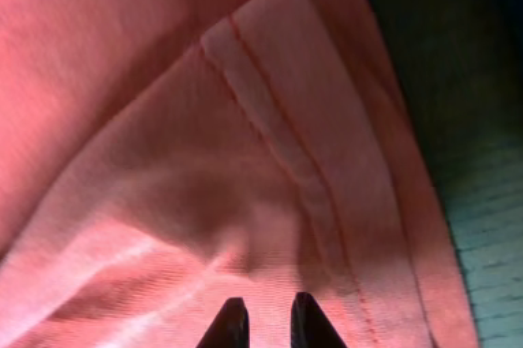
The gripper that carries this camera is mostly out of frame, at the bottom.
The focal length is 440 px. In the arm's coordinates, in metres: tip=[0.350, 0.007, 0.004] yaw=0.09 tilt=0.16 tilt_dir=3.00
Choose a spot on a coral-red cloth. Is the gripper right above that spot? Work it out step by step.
Coral-red cloth: at (126, 154)
Going straight down, the gripper lands at: (274, 293)
Gap right in the image ≈ -0.033 m
Gap up in the image ≈ 0.034 m
Image right, in the arm's axes = (cos(yaw), sin(yaw)) = (cos(0.09), sin(0.09)) = (0.996, 0.090)
Image up, in the arm's axes = (-sin(yaw), cos(yaw)) = (-0.090, 0.996)
Move = gap right × image right + gap up × image up = -0.033 × (0.996, 0.090) + 0.034 × (-0.090, 0.996) = (-0.036, 0.031) m
Goal = tip + move = (0.350, 0.007) + (-0.036, 0.031) = (0.314, 0.038) m
Distance to move = √((-0.036)² + 0.031²) = 0.048 m
Lined up (within 0.02 m)? 0.048 ≥ 0.02, so no
